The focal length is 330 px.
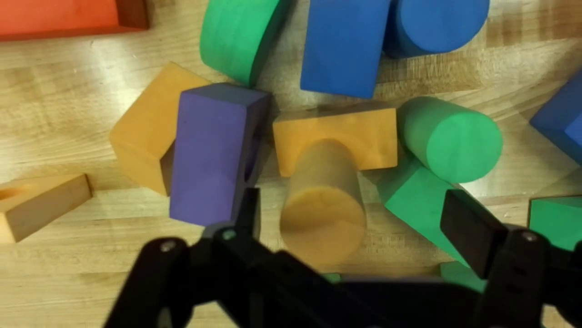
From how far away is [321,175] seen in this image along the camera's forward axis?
0.15m

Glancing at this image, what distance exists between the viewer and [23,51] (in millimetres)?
254

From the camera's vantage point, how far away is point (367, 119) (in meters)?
0.20

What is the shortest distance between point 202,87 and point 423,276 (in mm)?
220

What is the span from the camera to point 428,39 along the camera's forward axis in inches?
5.93

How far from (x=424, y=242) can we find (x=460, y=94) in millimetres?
114

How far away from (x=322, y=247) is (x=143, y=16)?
198 millimetres

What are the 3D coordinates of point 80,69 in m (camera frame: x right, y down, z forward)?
(-0.159, -0.072, 0.252)

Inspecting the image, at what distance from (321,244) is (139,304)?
8.4 centimetres

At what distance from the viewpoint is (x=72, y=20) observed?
20.6 centimetres

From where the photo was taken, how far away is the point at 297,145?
8.23 inches

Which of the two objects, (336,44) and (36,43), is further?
(36,43)

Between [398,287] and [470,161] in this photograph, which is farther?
[470,161]

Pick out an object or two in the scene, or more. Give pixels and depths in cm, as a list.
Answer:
- purple block (204, 155): 17.8 cm
- red block (59, 17): 20.6 cm
- blue cylinder (441, 20): 14.8 cm
- holed yellow block (43, 207): 23.3 cm

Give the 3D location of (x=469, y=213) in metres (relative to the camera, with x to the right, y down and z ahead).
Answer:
(0.073, 0.020, 0.137)

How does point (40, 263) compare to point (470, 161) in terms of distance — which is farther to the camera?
point (40, 263)

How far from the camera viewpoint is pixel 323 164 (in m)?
0.17

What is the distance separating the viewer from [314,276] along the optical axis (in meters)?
0.09
